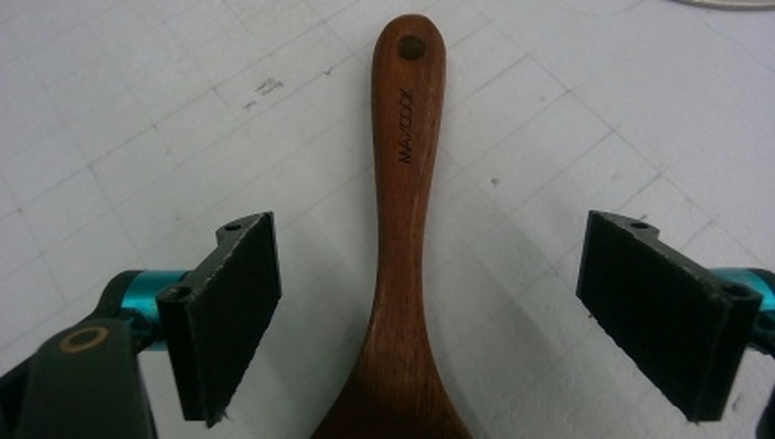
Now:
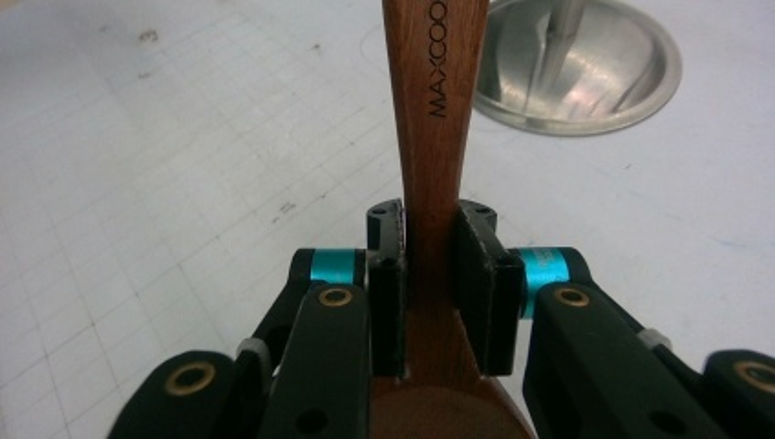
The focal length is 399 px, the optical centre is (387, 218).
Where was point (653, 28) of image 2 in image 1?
out of view
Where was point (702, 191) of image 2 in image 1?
out of view
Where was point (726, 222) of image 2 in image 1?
out of view
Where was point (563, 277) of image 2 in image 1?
on the gripper
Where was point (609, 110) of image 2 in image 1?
out of view
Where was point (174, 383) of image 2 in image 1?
on the gripper
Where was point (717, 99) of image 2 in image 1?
out of view
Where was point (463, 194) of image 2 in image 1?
[552, 89]
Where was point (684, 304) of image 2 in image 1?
out of view
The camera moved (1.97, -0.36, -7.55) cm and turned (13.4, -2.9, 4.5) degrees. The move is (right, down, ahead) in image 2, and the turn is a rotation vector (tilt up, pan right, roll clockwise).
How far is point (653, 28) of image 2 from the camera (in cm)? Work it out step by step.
Match in image 1: out of view, so can't triangulate
Depth ~ 26.4 cm
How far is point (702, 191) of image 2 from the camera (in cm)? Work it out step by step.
Match in image 1: out of view, so can't triangulate
Depth ~ 19.9 cm
